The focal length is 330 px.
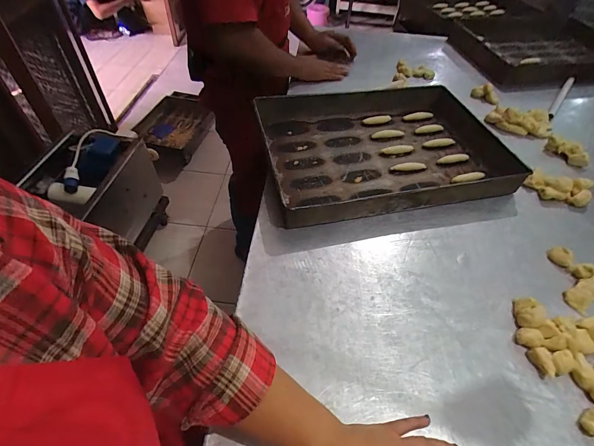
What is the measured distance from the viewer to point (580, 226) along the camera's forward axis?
2.157 ft

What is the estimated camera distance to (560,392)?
45.0 cm

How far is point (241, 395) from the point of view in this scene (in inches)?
12.61

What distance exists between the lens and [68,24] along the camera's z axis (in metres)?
1.748

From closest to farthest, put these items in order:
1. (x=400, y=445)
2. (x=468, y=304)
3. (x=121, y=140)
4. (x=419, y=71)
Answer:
(x=400, y=445), (x=468, y=304), (x=419, y=71), (x=121, y=140)

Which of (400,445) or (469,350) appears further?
(469,350)

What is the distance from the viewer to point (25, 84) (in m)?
1.360

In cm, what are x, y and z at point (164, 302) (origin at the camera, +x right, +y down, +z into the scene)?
(-11.5, 6.9, 28.7)

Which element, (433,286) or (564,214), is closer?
(433,286)

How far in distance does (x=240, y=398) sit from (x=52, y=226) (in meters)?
0.223

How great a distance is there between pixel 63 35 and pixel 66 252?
6.913 ft

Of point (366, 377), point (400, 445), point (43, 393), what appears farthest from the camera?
point (366, 377)

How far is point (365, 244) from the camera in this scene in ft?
1.951

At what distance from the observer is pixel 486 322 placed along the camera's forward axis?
0.512 metres

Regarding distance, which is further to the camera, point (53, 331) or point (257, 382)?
point (257, 382)

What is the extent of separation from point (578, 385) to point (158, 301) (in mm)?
553

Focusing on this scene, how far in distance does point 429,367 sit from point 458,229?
290 mm

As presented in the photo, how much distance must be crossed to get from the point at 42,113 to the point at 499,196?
1.736 m

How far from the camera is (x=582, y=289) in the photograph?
54.4 cm

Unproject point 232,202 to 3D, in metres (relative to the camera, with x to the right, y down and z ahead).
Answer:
(-0.299, -0.095, 1.536)

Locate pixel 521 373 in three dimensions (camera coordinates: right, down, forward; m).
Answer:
(0.314, 0.211, 0.465)

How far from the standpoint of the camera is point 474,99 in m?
1.017

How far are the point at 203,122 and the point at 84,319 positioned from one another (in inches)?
75.90
